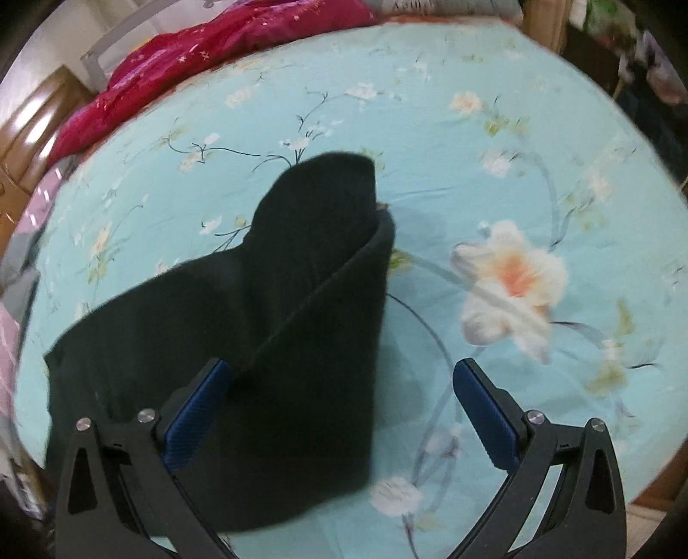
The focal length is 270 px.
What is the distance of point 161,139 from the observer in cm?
38.1

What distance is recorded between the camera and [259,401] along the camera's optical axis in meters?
0.118

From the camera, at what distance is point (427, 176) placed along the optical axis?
213mm

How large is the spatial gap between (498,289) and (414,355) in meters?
0.077

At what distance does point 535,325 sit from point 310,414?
0.522ft

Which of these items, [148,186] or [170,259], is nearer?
[170,259]

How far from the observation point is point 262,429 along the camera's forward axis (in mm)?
119

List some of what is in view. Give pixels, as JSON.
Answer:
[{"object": "wooden headboard", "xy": [26, 129]}, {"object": "red quilt", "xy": [206, 55]}]

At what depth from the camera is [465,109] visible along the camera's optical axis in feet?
0.814

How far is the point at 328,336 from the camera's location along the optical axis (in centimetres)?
11.9

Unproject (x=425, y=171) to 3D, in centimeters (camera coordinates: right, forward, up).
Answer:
(7.7, 21.7, 10.3)

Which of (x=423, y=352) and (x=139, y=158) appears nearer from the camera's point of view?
(x=423, y=352)

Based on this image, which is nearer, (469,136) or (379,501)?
(379,501)

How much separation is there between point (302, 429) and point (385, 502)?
0.085 meters

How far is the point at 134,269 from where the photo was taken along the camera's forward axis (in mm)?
253

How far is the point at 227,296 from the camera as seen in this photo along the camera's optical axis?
18.0cm

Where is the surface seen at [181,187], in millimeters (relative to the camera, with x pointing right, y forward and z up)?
(-214, 289, 131)

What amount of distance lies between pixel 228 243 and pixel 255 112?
0.245 meters
